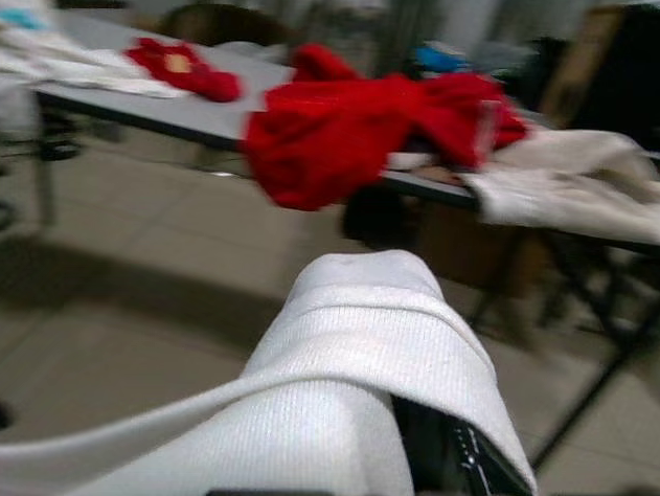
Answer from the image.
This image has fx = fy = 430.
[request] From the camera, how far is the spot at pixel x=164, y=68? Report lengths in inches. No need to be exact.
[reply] That's 31 inches.
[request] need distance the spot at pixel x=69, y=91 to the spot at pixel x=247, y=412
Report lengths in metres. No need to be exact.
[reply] The distance is about 0.73 metres.
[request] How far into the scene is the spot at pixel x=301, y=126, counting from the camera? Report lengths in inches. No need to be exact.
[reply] I'd estimate 23 inches.
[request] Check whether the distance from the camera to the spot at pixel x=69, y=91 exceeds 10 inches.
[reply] yes
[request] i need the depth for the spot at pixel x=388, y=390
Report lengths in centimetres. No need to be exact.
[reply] Maybe 7 centimetres.
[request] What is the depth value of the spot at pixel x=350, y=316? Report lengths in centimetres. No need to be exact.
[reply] It's roughly 9 centimetres from the lens.
